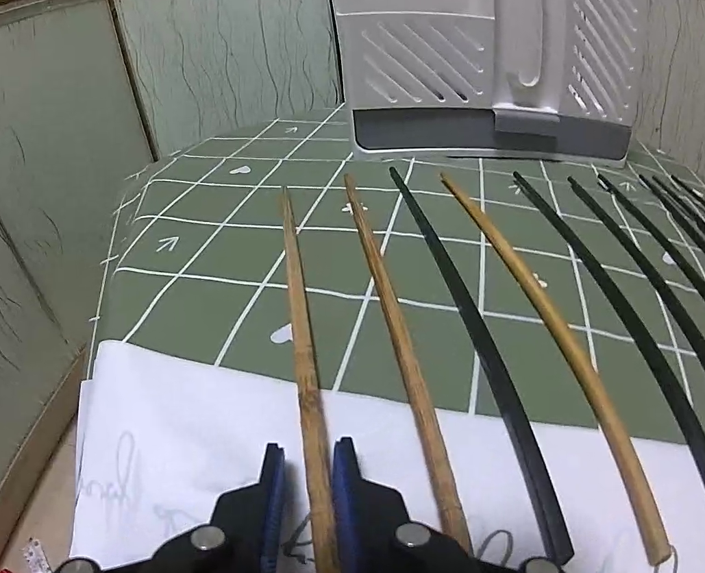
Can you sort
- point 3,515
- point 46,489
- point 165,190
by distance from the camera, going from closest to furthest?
point 165,190
point 3,515
point 46,489

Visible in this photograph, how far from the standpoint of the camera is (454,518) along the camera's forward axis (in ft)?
0.33

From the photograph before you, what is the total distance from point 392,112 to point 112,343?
225 mm

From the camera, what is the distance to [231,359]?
15.4cm

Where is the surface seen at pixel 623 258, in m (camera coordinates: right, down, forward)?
(0.147, -0.022, 0.196)

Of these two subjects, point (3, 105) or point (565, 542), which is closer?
point (565, 542)

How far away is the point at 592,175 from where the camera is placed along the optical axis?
28.1 centimetres

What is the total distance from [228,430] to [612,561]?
130mm

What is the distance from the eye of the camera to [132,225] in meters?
0.25

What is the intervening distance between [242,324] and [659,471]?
0.559 ft

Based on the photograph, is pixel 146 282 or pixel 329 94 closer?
pixel 146 282

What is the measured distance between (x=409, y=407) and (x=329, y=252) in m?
0.10

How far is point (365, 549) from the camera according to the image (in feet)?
0.23

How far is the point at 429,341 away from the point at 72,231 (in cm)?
73.4

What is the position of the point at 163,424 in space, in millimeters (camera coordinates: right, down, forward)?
(-66, 47, 131)

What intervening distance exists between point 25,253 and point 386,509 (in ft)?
2.33

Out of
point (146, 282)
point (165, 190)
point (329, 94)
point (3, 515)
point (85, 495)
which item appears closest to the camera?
point (85, 495)

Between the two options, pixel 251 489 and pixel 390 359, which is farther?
pixel 390 359

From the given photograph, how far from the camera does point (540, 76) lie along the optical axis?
0.26 meters

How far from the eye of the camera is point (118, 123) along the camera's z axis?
29.16 inches

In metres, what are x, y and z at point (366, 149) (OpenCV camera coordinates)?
(0.011, -0.099, 0.292)

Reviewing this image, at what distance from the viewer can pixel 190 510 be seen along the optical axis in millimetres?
105

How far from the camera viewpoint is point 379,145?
291 mm
